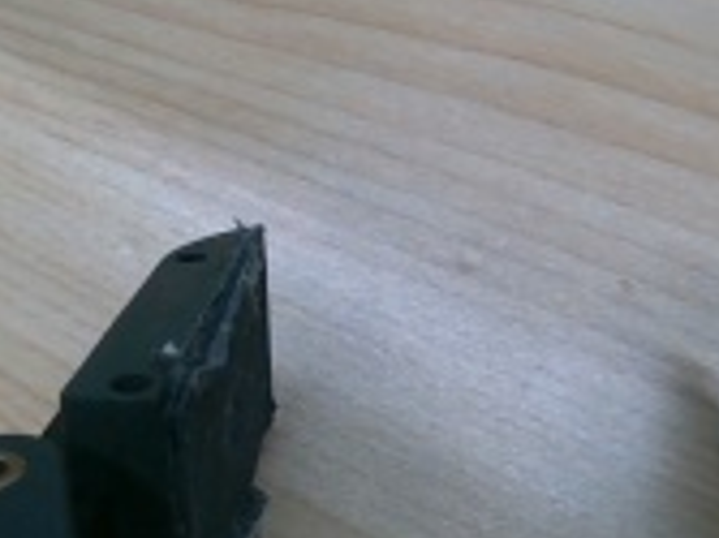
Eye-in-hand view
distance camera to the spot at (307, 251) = 4.7 in
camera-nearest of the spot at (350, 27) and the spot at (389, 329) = The spot at (389, 329)
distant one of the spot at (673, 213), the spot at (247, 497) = The spot at (673, 213)
